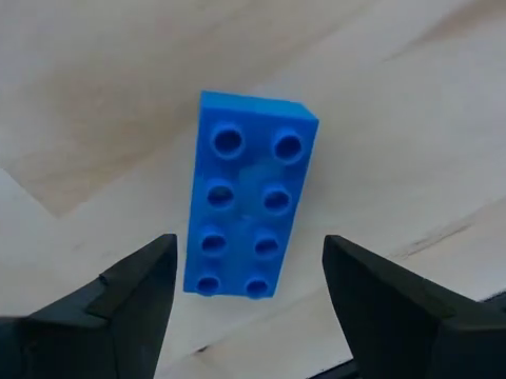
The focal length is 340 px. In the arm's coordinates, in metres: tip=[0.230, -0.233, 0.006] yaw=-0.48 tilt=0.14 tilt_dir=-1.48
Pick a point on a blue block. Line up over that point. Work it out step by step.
Blue block: pixel (249, 195)
Where the gripper would land: (256, 252)
Offset right in the picture: about -0.003 m
Offset up in the picture: about 0.022 m
Picture right, in the arm's axes = (cos(yaw), sin(yaw)) = (cos(-0.48), sin(-0.48)) = (0.887, -0.462)
Picture up, in the arm's axes = (-sin(yaw), cos(yaw)) = (0.462, 0.887)
Move = offset right * picture right + offset up * picture up = -0.003 * (0.887, -0.462) + 0.022 * (0.462, 0.887) = (0.008, 0.021) m
Goal = tip + move = (0.230, -0.233) + (0.008, 0.021) = (0.238, -0.212) m
Distance to move = sqrt(0.008^2 + 0.021^2) = 0.022 m
Lined up already (within 0.02 m)? 0.022 >= 0.02, so no
